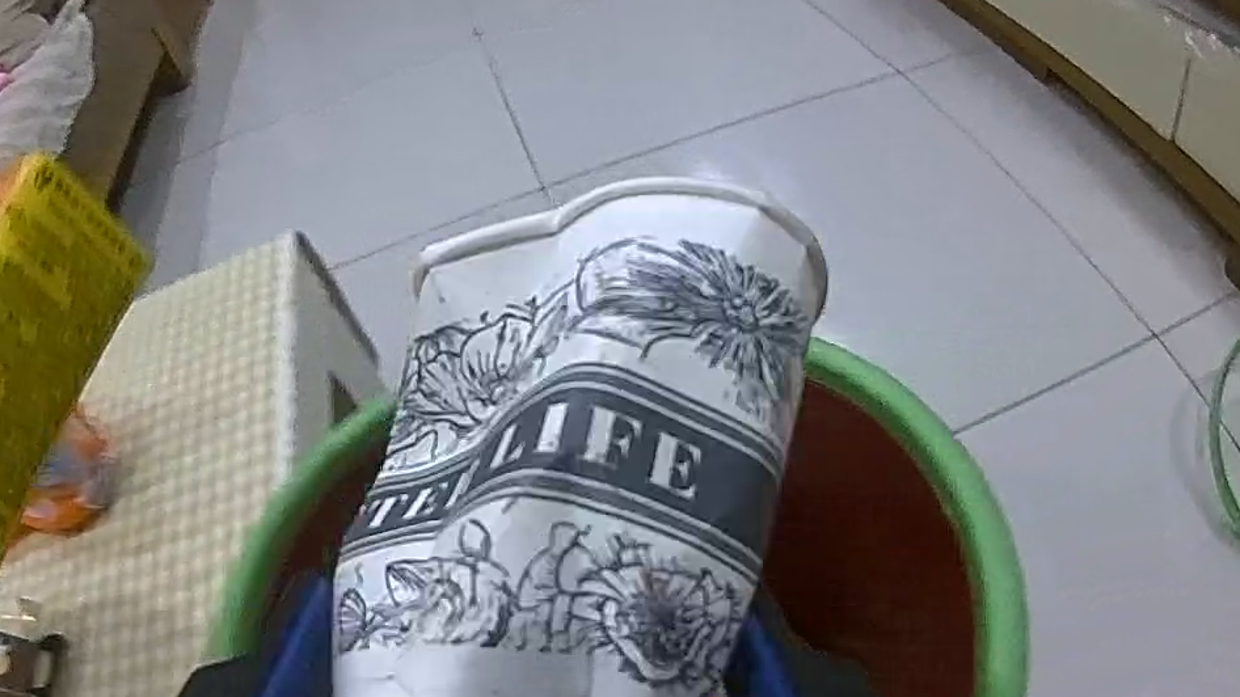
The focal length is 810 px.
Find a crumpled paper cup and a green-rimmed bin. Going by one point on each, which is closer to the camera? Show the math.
Crumpled paper cup: pixel (586, 480), depth ≈ 9.7 cm
Green-rimmed bin: pixel (992, 532), depth ≈ 18.8 cm
Depths: 9.7 < 18.8
Closer: crumpled paper cup
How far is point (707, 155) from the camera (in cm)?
107.2
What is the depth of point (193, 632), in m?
0.286
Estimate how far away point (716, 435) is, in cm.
10.2
